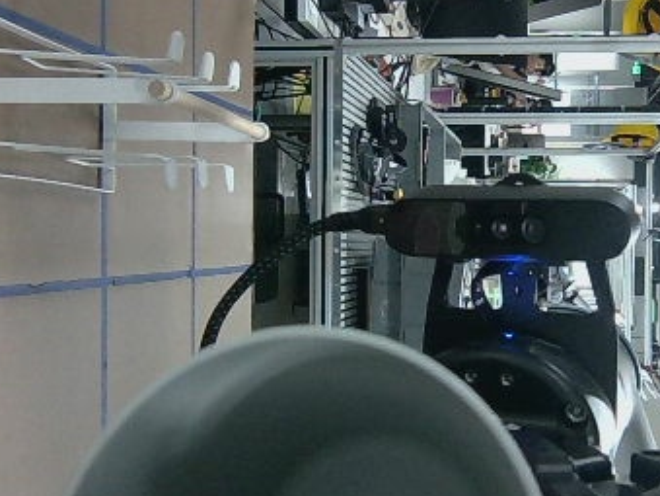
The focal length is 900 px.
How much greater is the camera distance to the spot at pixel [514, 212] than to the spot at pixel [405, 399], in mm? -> 101
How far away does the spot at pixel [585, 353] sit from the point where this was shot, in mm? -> 302
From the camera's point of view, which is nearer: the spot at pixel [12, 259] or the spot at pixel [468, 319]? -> spot at pixel [468, 319]
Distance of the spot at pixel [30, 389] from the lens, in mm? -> 855
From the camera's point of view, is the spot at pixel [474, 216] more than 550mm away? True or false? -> False
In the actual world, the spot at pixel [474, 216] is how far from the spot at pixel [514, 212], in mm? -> 14
